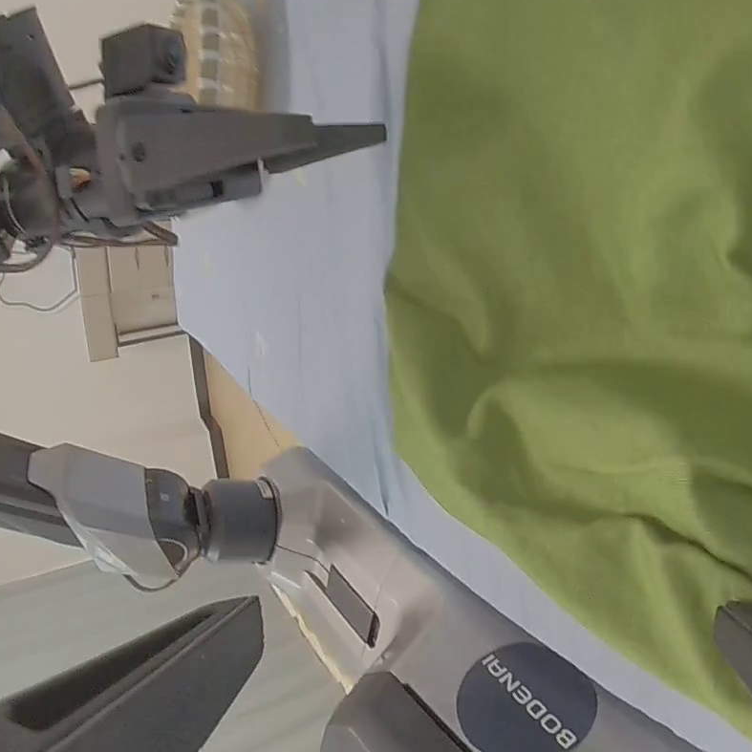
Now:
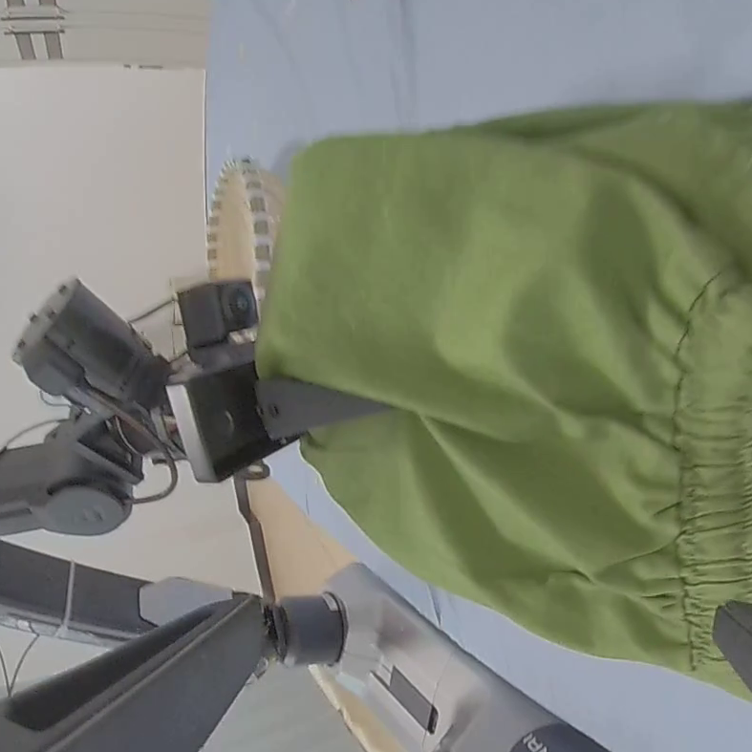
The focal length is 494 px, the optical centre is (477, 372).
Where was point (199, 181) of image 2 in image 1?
hidden
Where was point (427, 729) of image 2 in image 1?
[366, 641]
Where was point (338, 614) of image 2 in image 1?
[272, 503]
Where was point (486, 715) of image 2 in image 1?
[438, 627]
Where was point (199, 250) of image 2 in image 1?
hidden
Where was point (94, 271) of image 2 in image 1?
hidden
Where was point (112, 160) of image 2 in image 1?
[81, 46]
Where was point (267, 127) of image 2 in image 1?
out of view
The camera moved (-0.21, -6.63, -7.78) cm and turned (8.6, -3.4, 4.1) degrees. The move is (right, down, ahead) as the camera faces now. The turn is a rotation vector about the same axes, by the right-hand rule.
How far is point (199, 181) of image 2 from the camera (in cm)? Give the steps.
In image 1: hidden, so can't triangulate
Estimated depth ≈ 294.5 cm
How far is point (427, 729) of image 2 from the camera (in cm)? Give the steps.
In image 1: (366, 641)
Lens distortion: too large to triangulate
Estimated depth ≈ 41.2 cm
